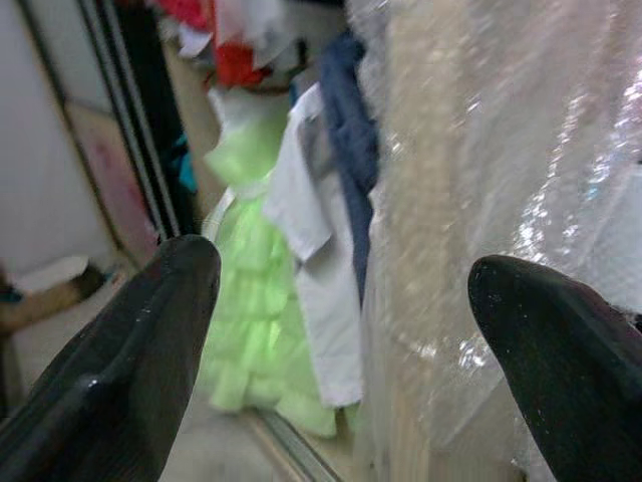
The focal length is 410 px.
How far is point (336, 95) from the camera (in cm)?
48.6
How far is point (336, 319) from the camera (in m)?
0.614
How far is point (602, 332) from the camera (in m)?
0.064
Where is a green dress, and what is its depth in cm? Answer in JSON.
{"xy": [255, 364], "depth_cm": 77.5}
